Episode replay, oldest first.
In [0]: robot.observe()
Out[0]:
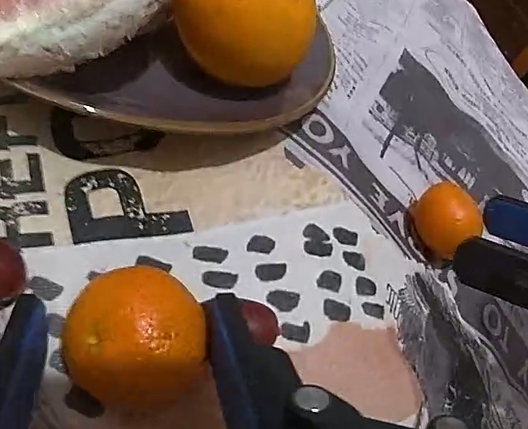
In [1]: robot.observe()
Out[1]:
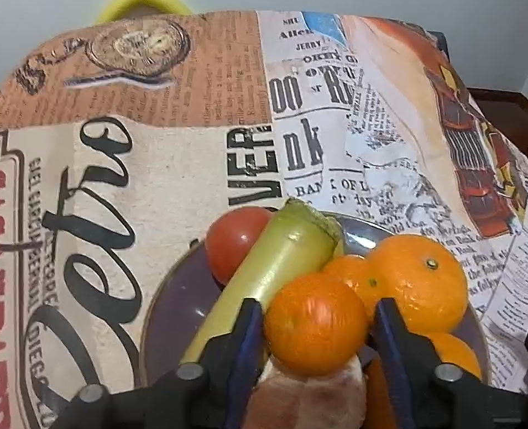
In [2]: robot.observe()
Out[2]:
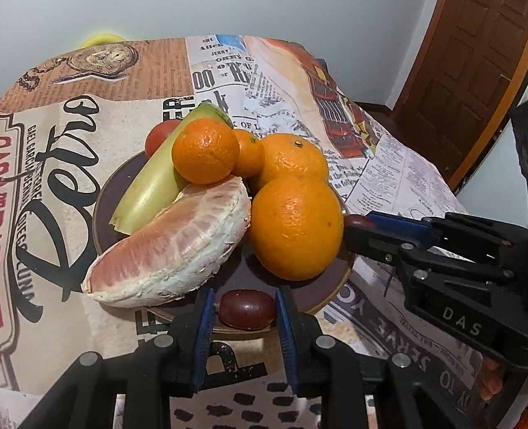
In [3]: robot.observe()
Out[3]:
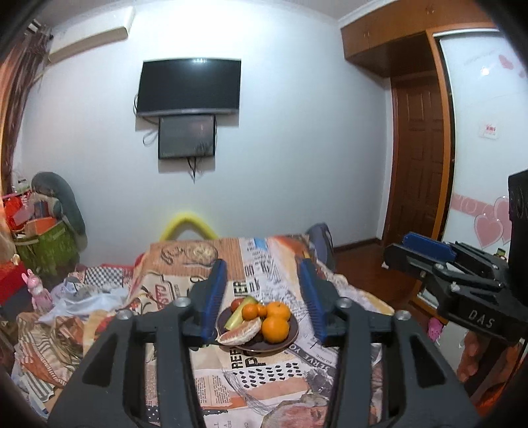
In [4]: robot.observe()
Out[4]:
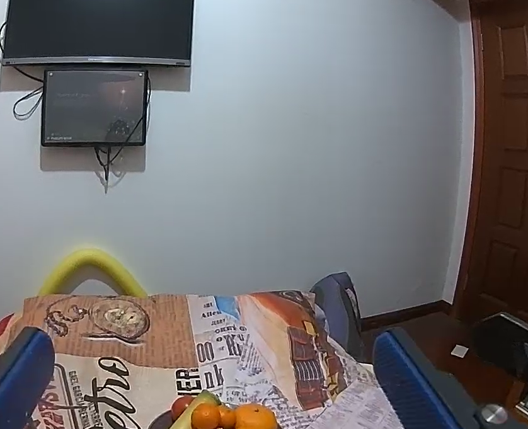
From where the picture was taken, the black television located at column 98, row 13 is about 121.3 cm away.
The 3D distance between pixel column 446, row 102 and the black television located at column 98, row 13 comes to 190.1 cm.
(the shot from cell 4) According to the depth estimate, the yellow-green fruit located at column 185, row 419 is 44.9 cm from the camera.
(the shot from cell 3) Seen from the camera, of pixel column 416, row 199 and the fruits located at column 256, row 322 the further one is pixel column 416, row 199.
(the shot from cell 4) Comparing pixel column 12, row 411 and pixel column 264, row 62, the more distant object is pixel column 264, row 62.
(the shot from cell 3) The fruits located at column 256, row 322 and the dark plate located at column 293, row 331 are 10.1 cm apart.
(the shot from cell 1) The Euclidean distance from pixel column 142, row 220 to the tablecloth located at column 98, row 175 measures 5.5 cm.
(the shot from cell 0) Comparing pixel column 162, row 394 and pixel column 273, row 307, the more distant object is pixel column 273, row 307.
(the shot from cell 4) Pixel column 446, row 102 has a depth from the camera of 206.9 cm.
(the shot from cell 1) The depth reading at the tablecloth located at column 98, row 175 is 24.5 cm.
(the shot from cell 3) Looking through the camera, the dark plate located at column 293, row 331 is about 41.9 cm away.
